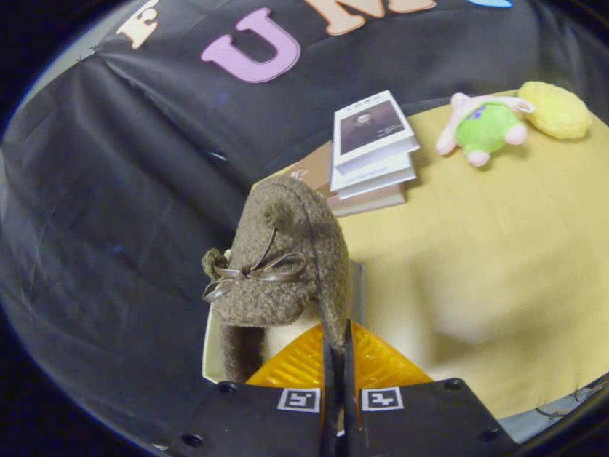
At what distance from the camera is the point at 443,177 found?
393 mm

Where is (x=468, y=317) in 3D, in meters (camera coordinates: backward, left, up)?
(-0.246, -0.218, -0.141)

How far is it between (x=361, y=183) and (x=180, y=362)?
852 millimetres

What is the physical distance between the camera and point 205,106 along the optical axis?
0.796 m

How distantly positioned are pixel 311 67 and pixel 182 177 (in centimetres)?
67.3

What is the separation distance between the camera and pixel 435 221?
0.360 meters

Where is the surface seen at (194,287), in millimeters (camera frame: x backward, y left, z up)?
(-788, 410, -242)

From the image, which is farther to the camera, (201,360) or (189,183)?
(189,183)

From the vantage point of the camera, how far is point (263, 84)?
0.695 m

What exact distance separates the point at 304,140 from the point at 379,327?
804mm

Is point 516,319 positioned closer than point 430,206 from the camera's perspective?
Yes

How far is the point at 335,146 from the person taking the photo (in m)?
0.488

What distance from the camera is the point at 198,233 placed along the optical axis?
867 mm

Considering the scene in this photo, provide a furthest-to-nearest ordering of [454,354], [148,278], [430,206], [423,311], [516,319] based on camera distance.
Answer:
1. [148,278]
2. [430,206]
3. [423,311]
4. [454,354]
5. [516,319]

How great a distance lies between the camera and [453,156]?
402mm

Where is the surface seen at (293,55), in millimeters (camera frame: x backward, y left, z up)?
(-577, 67, 640)

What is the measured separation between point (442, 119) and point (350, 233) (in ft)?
1.376

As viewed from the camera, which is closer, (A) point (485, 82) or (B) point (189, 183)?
(A) point (485, 82)

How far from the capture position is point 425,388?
2.16 inches

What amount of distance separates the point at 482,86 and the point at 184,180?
1.143 m

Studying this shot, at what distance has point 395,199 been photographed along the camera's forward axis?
1.379ft

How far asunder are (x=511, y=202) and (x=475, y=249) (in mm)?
119

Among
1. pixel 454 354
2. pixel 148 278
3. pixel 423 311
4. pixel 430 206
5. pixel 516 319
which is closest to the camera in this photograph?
pixel 516 319
